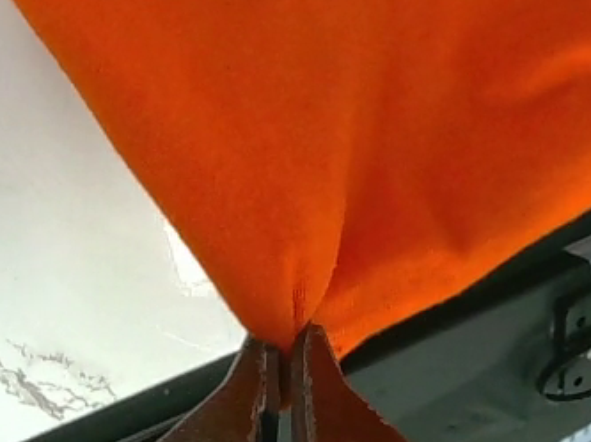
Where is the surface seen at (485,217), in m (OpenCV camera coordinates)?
(0.047, -0.001, 0.173)

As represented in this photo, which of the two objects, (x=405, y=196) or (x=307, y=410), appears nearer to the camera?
(x=307, y=410)

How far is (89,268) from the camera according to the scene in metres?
0.244

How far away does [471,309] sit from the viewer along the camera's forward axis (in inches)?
13.30

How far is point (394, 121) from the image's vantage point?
18.4 cm

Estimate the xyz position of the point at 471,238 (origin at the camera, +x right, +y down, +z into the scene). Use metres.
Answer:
(0.043, 0.004, 0.170)

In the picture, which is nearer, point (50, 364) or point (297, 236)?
point (297, 236)

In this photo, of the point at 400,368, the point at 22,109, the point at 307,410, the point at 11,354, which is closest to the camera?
the point at 307,410

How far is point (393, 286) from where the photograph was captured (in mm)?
162

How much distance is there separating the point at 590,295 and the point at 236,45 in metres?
0.264

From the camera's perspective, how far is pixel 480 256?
0.559ft

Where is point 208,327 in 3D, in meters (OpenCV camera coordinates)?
(-0.034, 0.042, 0.274)

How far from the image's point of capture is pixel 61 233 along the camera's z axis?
0.235 meters

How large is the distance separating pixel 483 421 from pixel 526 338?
5.0 centimetres

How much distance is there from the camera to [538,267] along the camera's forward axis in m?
0.359

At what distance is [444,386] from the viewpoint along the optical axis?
13.55 inches

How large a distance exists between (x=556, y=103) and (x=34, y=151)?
15.7cm

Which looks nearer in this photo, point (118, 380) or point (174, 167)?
point (174, 167)

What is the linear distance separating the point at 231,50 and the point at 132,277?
0.108 metres

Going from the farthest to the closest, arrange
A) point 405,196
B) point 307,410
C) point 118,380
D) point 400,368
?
point 400,368
point 118,380
point 405,196
point 307,410

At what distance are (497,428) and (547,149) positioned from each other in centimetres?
23.9

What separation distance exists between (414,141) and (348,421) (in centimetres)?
10.6

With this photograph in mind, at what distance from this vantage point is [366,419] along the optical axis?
0.300 feet
